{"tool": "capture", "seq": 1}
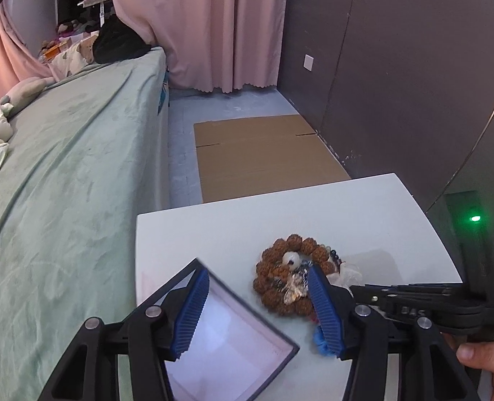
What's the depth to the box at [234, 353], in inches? 7.1
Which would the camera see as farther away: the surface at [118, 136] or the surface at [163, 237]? surface at [118, 136]
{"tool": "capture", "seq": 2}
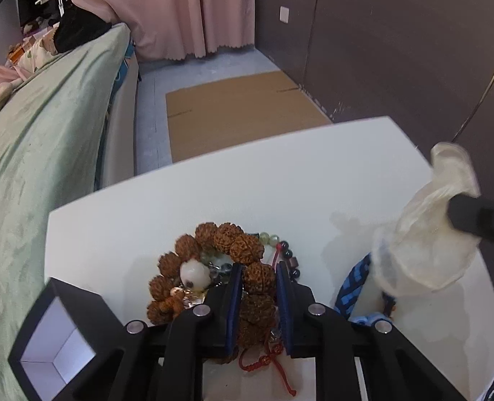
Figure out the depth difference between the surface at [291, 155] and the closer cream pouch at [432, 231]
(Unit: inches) 5.0
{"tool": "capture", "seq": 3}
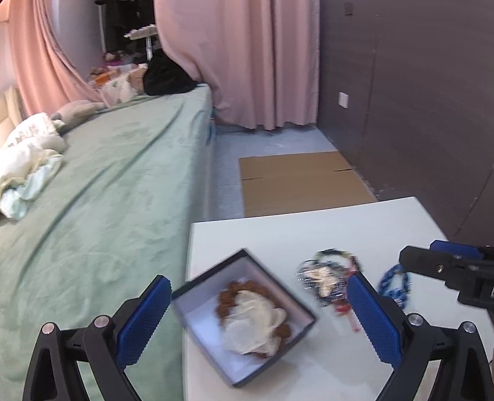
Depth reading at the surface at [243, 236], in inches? 13.5
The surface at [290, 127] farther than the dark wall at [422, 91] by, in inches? 47.9
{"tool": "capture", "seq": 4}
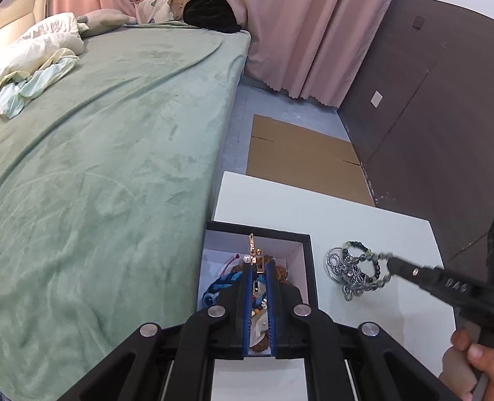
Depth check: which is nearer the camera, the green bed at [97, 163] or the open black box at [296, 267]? open black box
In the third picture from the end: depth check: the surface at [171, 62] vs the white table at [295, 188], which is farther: surface at [171, 62]
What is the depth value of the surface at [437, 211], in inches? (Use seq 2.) 3.1
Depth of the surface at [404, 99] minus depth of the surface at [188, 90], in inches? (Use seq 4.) 14.9
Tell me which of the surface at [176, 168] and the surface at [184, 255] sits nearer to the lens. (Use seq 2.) surface at [184, 255]
